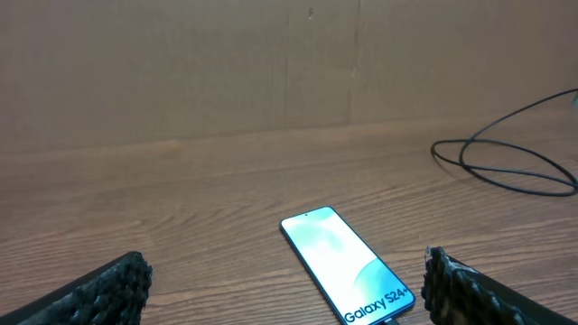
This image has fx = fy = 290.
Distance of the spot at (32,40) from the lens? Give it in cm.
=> 47.1 centimeters.
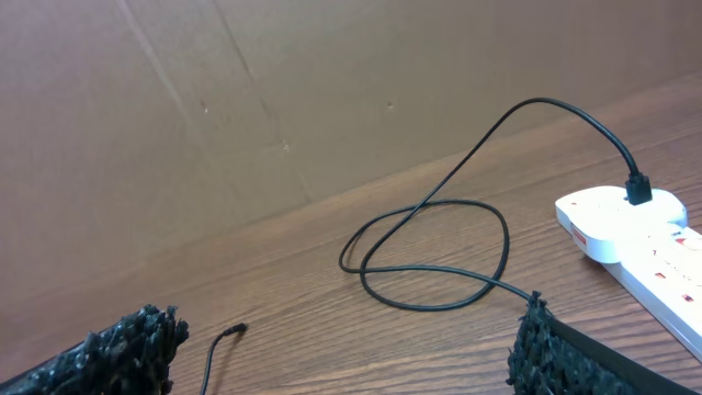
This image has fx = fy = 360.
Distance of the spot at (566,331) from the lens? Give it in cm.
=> 7.7 centimeters.
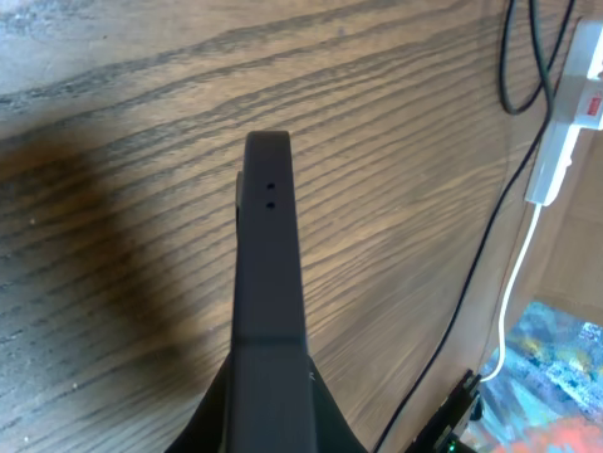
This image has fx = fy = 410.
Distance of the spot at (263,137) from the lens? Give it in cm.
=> 10.6 centimeters.
